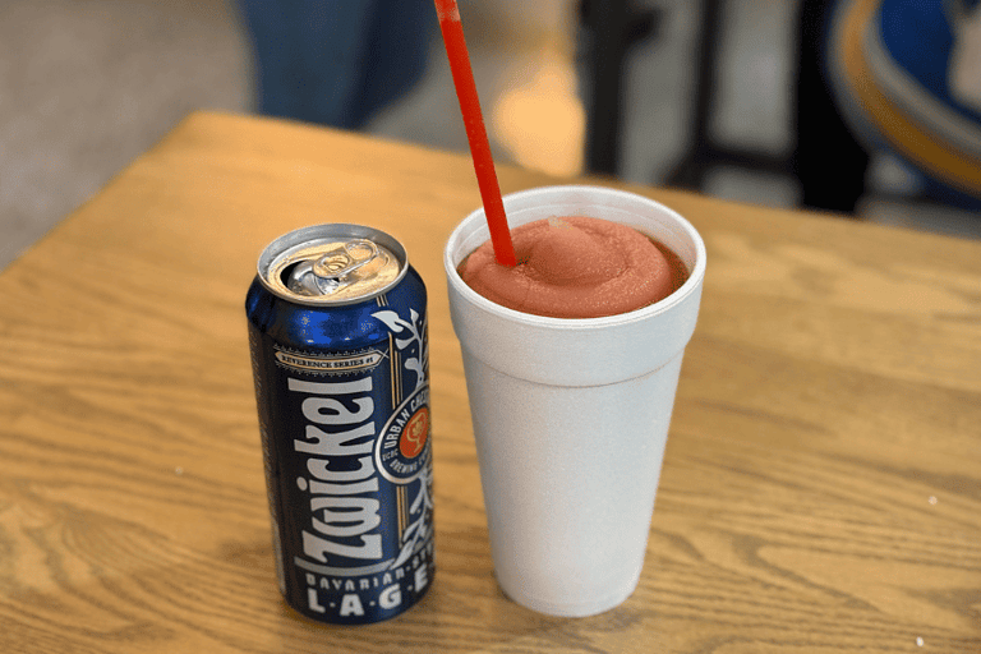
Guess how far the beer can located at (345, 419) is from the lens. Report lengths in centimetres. 53.7 cm
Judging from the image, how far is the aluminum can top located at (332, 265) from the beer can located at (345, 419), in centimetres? 5.9 cm
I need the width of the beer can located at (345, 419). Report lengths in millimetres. 63 mm
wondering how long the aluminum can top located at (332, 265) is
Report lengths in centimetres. 5.5 cm
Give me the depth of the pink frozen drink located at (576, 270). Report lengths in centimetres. 54.0 cm
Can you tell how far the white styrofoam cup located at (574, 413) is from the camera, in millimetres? 544 mm
